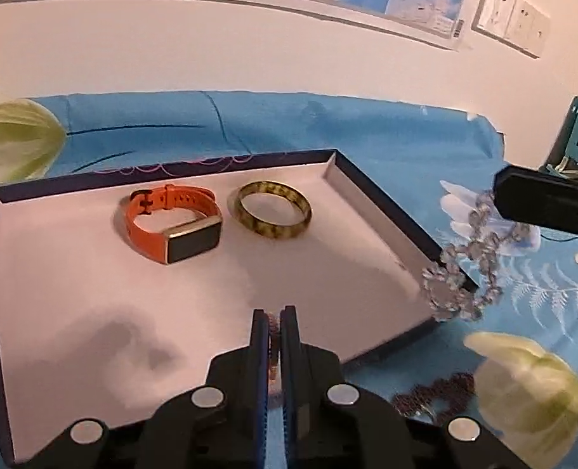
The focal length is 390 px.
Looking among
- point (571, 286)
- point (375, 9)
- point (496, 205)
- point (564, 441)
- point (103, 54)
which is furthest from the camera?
point (375, 9)

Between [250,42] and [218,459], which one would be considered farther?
[250,42]

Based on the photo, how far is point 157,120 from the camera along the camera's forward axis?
335mm

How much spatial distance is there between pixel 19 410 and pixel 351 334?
0.20 m

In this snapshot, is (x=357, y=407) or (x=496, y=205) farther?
(x=496, y=205)

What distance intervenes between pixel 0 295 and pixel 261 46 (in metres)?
0.32

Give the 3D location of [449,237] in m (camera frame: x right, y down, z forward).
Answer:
(0.154, 0.004, 0.352)

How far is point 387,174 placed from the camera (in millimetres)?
415

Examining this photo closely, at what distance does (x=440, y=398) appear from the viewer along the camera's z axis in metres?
0.22

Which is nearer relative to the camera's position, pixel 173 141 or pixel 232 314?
pixel 232 314

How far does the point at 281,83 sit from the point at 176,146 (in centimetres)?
13.6

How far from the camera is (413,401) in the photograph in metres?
0.21

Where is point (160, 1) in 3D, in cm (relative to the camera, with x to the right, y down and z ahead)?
(-11.1, -20.3, 28.3)

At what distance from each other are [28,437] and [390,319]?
22.9cm

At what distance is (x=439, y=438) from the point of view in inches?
2.63

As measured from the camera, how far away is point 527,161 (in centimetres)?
84.5

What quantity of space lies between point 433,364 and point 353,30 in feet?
1.17

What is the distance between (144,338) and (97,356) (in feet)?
0.10

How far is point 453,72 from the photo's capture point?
0.52 meters

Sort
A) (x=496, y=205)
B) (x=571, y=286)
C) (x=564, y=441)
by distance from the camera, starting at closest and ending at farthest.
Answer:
(x=496, y=205)
(x=564, y=441)
(x=571, y=286)

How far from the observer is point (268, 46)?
0.36 metres

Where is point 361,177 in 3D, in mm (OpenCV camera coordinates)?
(65, -51, 344)

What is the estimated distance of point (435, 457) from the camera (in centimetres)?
6.4
